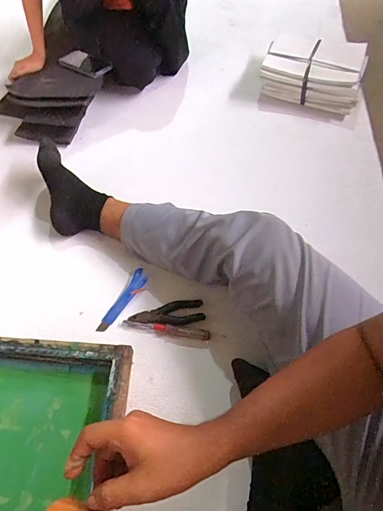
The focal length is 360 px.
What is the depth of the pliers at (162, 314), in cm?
72.1
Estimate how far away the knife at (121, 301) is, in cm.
75.1
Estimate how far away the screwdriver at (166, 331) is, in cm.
69.8
